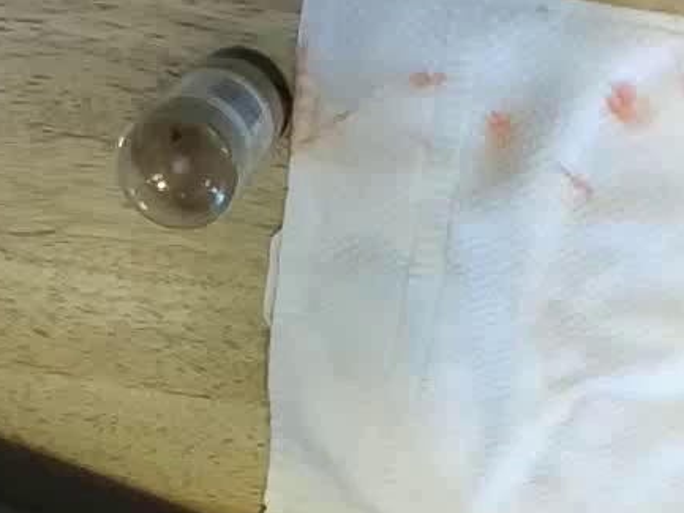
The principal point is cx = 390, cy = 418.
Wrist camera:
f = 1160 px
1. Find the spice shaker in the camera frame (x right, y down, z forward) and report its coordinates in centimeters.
(-6.8, -10.0, 40.7)
